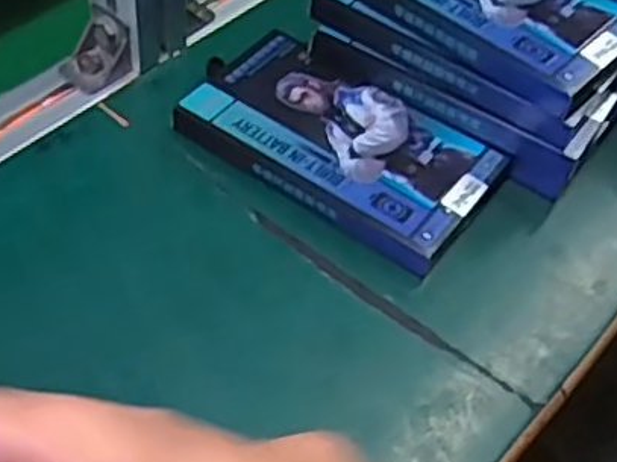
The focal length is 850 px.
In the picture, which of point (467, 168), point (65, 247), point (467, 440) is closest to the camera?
point (467, 440)

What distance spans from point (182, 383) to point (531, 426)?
161mm

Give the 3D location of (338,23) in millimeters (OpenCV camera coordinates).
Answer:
(17, -117, 496)

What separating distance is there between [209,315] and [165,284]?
2.9cm

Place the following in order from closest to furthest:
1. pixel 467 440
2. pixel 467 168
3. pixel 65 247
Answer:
pixel 467 440 → pixel 65 247 → pixel 467 168

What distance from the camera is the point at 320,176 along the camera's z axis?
0.45 m

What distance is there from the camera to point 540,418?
0.39 meters

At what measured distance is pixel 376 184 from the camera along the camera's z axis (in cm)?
45.1

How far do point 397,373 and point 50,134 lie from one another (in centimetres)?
23.5

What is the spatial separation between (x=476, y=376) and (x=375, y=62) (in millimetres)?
194

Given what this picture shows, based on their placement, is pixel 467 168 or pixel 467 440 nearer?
pixel 467 440

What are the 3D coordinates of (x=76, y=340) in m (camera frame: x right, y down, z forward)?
(-0.107, 0.051, 0.388)

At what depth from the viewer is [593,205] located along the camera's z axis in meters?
0.48

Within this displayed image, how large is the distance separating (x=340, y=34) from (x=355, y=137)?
2.61 inches

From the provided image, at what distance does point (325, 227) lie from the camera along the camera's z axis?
1.464 ft

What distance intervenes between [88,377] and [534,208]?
0.858 ft

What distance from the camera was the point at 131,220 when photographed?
1.437 ft

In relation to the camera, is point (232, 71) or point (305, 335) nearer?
point (305, 335)

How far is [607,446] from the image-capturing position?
1183 mm

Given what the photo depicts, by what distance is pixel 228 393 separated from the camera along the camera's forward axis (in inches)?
15.03

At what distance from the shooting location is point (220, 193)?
17.94 inches

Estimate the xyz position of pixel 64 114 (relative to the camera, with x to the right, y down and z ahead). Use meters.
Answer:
(-0.138, -0.065, 0.487)
